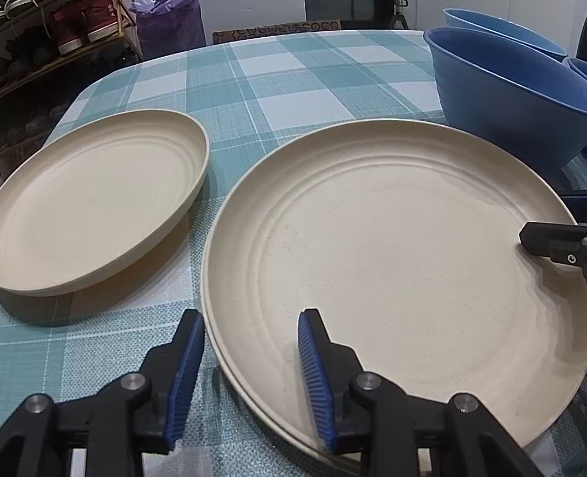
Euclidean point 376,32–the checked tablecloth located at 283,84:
304 mm
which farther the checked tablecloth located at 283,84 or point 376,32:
Point 376,32
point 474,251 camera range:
163 mm
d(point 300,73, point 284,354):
337 mm
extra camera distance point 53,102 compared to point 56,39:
172 mm
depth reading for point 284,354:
131 mm
